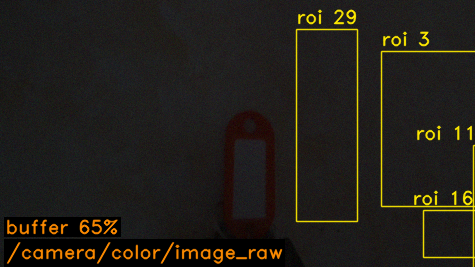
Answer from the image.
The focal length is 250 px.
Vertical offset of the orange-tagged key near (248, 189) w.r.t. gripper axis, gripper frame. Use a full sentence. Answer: Measured in the wrist cam image, the orange-tagged key near (248, 189)'s vertical distance from the end effector's aim line is 1.6 centimeters up.
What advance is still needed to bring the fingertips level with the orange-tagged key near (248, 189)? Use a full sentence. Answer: The forward distance from the fingertips along the gripper's axis to the orange-tagged key near (248, 189) is 1.6 centimeters.
